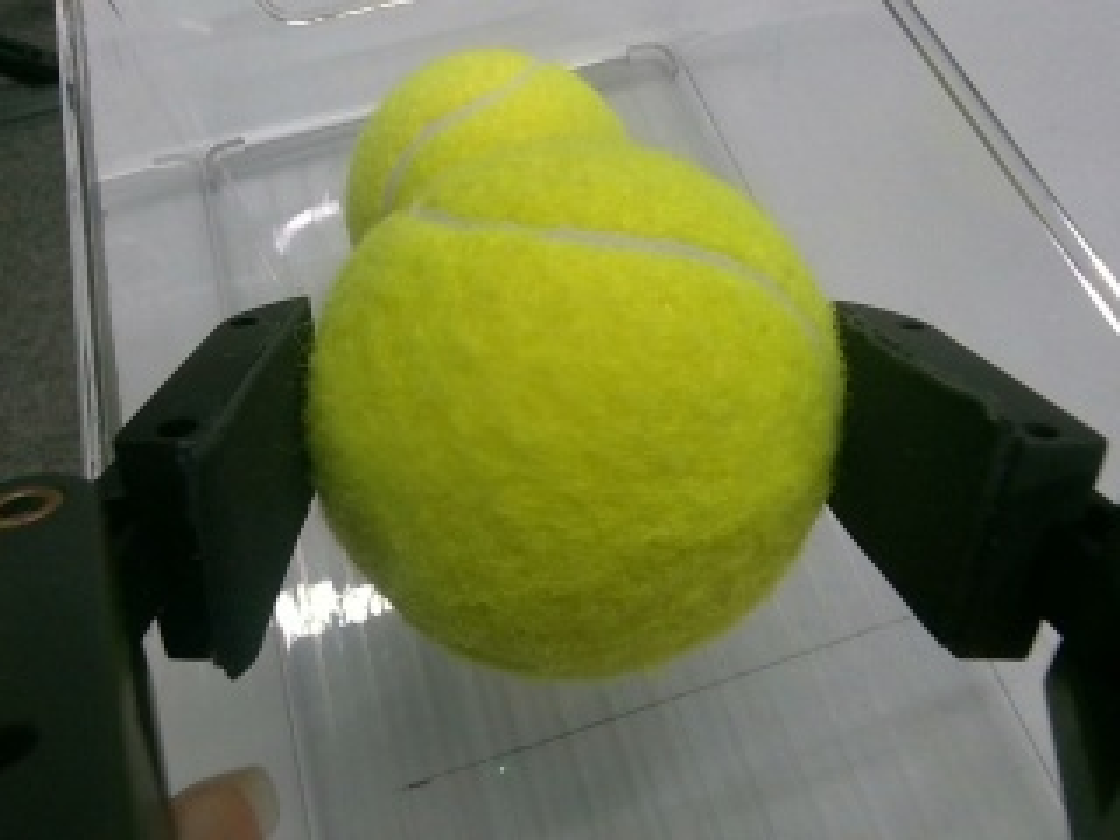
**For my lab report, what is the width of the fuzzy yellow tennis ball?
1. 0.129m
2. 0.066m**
2. 0.066m

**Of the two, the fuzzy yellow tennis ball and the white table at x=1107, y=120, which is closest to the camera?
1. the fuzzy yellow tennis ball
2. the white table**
1. the fuzzy yellow tennis ball

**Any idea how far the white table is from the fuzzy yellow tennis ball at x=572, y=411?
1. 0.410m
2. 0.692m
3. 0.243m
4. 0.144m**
3. 0.243m

